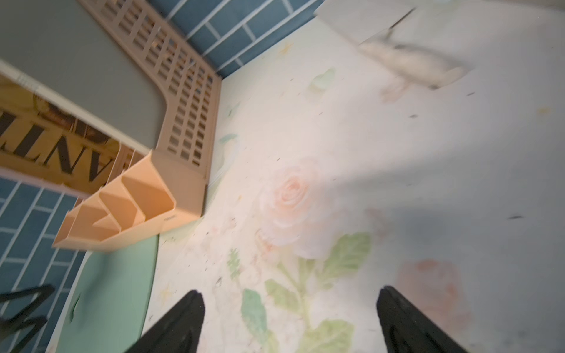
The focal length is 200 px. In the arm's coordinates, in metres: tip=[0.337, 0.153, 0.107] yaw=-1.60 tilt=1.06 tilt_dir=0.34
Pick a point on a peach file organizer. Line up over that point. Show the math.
Peach file organizer: at (150, 199)
Where the gripper would land: (347, 292)
Offset right in the picture ≈ -0.292 m
Offset up in the picture ≈ 0.126 m
Picture right, in the arm's axes = (cos(yaw), sin(yaw)) = (cos(-1.60), sin(-1.60)) = (-0.029, -1.000)
Picture up, in the arm's axes = (-sin(yaw), cos(yaw)) = (1.000, -0.029)
Move = offset right · picture right + offset up · picture up = -0.292 · (-0.029, -1.000) + 0.126 · (1.000, -0.029) = (0.134, 0.288) m
Goal = tip + move = (0.337, 0.153) + (0.134, 0.288) = (0.471, 0.441) m
Distance to move = √(0.134² + 0.288²) = 0.318 m
Lined up already (within 0.02 m)? 0.318 ≥ 0.02, so no
